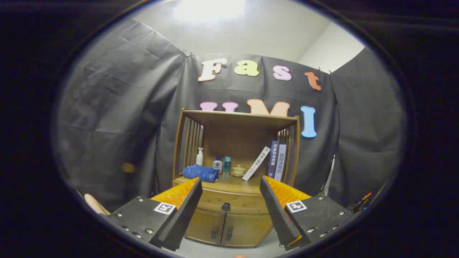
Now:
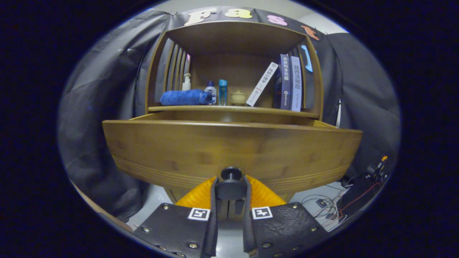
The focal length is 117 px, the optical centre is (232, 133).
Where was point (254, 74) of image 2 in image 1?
[254, 148]
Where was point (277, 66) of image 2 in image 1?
[268, 150]
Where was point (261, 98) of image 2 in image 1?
[257, 168]
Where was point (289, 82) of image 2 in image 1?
[274, 167]
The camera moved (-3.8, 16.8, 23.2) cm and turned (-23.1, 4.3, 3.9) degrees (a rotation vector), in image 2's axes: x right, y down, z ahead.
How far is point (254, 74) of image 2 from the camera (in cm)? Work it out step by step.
In image 1: (254, 148)
Lens distortion: too large to triangulate
Depth ≈ 58.3 cm
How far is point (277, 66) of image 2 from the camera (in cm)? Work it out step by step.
In image 1: (268, 150)
Lens distortion: too large to triangulate
Depth ≈ 39.6 cm
